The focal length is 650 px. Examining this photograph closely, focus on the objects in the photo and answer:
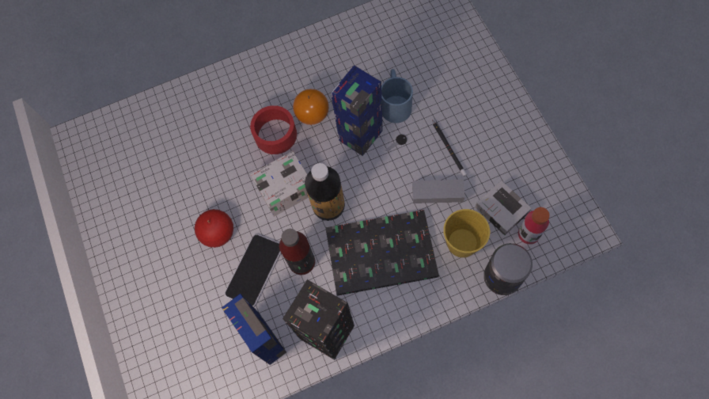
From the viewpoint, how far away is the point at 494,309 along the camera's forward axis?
217.5 centimetres

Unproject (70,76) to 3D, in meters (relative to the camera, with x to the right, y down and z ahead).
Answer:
(-1.143, -0.496, 2.604)

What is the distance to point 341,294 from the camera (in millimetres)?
1263

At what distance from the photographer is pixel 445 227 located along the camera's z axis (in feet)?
4.06

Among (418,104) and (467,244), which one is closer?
(467,244)

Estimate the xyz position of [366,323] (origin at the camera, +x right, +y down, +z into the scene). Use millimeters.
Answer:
(24, 239, 1248)

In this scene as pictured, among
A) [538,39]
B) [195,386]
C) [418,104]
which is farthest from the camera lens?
[538,39]

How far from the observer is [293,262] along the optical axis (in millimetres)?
1203

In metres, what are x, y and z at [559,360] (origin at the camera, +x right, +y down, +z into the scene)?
(0.669, 0.524, 2.105)

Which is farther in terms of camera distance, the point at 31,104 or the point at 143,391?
the point at 31,104

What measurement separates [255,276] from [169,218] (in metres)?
0.23

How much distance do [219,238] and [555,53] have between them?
1.76 meters

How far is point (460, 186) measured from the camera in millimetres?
1312

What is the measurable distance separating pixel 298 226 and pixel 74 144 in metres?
0.54

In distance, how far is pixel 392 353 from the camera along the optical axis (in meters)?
2.14

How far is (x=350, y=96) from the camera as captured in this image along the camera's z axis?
1198 mm

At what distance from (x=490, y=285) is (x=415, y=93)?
1.501 ft

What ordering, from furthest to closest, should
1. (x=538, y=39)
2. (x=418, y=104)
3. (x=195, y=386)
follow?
(x=538, y=39)
(x=418, y=104)
(x=195, y=386)

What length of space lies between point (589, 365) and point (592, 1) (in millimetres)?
1435

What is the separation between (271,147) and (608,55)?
5.546 feet

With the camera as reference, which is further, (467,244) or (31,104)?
(31,104)

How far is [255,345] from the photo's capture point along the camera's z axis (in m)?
1.07

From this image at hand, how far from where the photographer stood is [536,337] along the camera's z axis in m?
2.13
